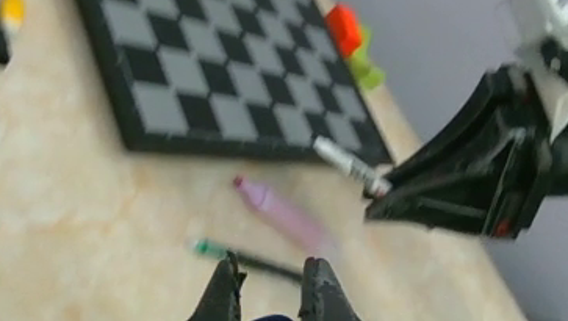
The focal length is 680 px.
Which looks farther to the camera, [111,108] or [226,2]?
[226,2]

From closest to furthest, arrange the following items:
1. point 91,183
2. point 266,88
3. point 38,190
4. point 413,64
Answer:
point 38,190
point 91,183
point 266,88
point 413,64

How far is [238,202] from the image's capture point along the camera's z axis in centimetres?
49.3

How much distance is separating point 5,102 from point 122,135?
0.075 m

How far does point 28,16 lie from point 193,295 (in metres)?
0.210

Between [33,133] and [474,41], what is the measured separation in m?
0.560

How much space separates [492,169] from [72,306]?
0.837 feet

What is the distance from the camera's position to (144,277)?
0.394 meters

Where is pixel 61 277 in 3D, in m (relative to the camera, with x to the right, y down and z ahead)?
(-0.118, 0.062, 0.355)

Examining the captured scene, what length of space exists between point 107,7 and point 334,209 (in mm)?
246

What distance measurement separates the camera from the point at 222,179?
0.496 metres

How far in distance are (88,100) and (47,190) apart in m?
0.082

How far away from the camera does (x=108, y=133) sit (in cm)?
43.7

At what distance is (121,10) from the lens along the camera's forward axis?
48.0 centimetres

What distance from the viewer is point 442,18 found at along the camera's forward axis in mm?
814

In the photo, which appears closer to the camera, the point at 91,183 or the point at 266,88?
the point at 91,183

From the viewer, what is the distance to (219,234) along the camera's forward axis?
46.1 cm

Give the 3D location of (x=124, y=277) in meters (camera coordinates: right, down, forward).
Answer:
(-0.092, 0.067, 0.384)

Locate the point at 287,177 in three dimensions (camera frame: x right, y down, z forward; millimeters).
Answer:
(2, 15, 554)

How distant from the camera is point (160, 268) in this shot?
408 millimetres

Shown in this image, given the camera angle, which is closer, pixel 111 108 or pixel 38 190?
pixel 38 190

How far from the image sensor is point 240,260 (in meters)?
0.459

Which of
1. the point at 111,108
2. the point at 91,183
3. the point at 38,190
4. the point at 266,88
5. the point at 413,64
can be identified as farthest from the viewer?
the point at 413,64
